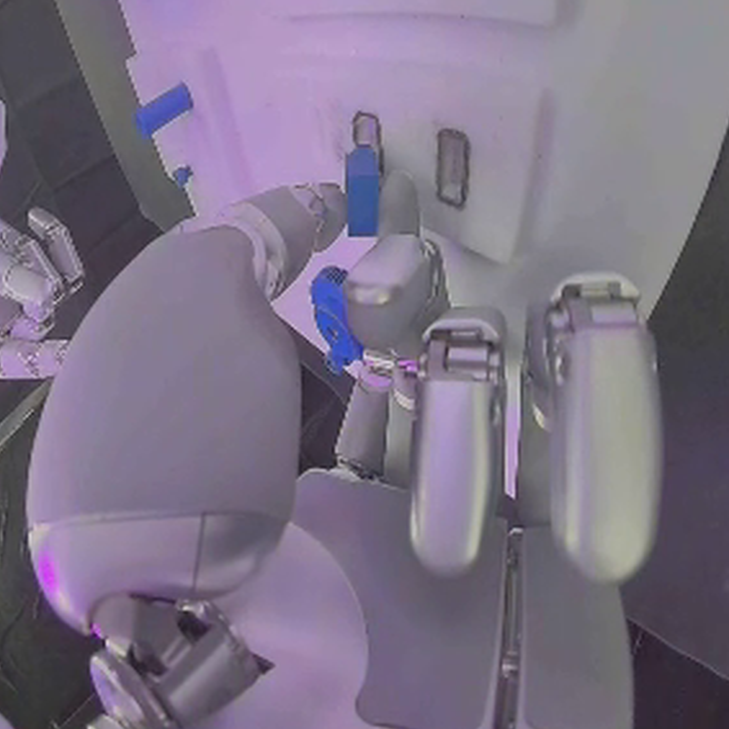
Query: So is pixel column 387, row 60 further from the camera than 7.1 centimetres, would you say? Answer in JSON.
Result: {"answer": true}
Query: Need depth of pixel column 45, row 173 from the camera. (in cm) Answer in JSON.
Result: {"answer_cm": 67.8}
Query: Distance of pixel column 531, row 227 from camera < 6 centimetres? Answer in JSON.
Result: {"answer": false}
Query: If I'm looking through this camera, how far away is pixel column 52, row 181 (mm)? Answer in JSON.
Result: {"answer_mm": 710}
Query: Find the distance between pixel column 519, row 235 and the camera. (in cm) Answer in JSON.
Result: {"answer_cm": 11.2}
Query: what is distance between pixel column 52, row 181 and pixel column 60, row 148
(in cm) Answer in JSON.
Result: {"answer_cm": 8.8}
